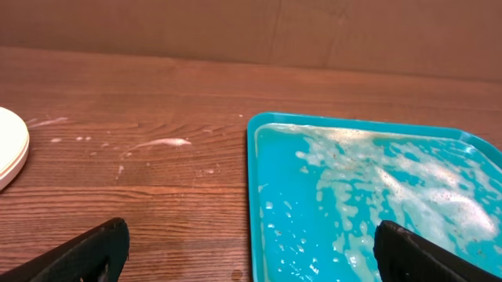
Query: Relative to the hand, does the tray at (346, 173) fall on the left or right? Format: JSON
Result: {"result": "right"}
